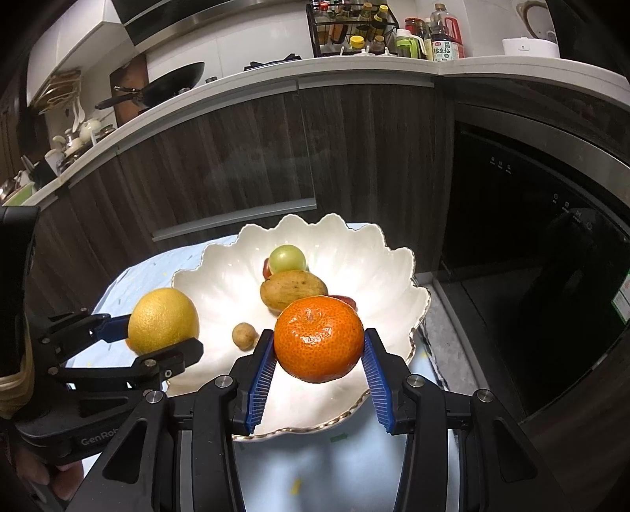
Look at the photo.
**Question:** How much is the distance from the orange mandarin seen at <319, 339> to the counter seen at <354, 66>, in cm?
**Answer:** 61.3 cm.

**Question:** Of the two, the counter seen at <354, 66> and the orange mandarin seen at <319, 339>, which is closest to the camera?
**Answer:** The orange mandarin.

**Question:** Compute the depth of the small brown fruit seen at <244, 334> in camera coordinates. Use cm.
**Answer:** 24.0 cm.

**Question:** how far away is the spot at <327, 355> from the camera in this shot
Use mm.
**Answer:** 98 mm.

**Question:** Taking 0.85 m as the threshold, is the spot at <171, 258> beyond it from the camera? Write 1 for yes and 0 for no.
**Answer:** 0

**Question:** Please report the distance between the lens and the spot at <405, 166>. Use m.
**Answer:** 0.612 m.

